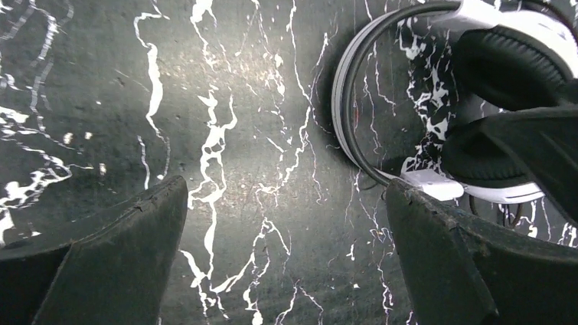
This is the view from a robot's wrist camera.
The width across the black ear cushion at (507,67) works out to 8.6 cm.
